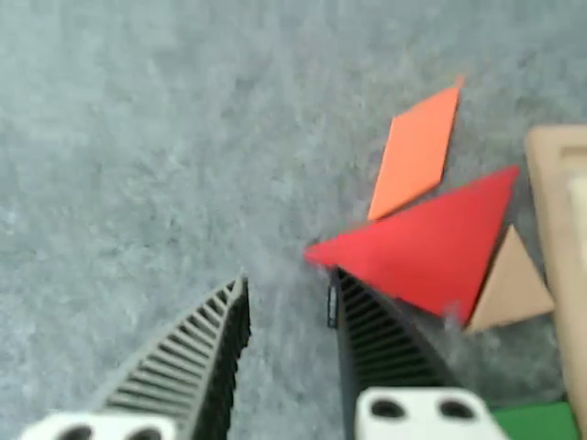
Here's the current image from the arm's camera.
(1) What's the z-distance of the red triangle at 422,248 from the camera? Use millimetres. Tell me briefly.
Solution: The camera is 162 millimeters from the red triangle at 422,248.
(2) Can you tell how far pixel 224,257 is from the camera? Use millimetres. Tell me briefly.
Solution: The depth is 177 millimeters.
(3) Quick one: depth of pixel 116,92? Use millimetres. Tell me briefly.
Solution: Estimated at 209 millimeters.
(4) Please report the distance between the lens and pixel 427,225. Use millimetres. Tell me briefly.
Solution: Maybe 164 millimeters.
